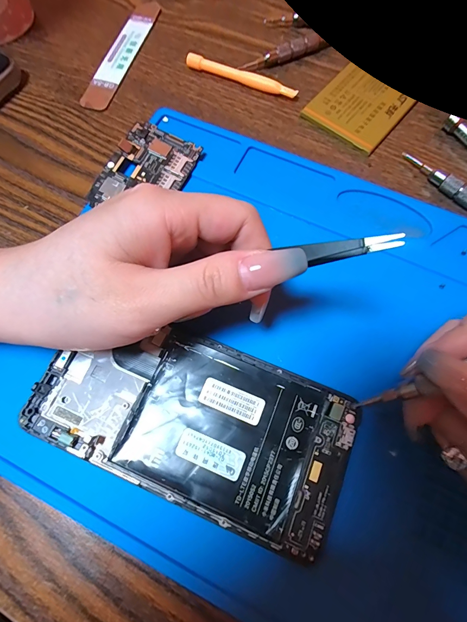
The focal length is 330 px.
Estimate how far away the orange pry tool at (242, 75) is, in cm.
23.2
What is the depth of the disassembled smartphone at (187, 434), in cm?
15.5
